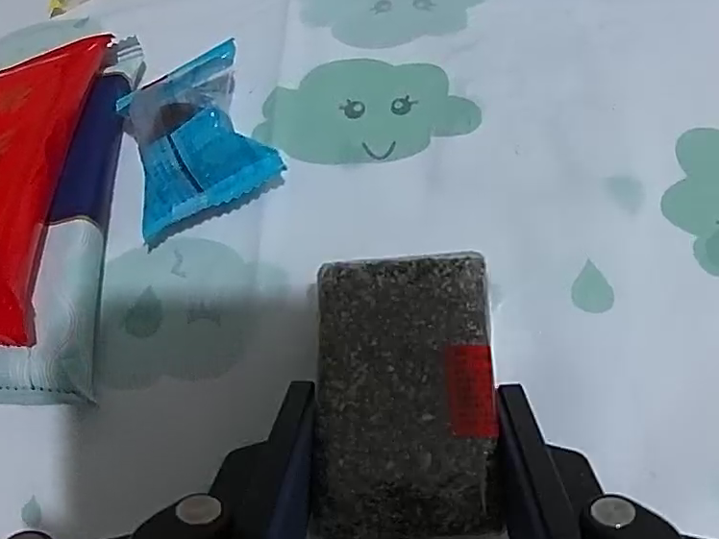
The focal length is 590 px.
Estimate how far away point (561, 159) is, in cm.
16.4
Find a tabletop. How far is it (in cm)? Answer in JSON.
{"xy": [607, 59], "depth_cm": 18.3}
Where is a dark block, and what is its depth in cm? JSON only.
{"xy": [401, 395], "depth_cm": 10.7}
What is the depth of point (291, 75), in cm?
18.7
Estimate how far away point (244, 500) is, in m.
0.081
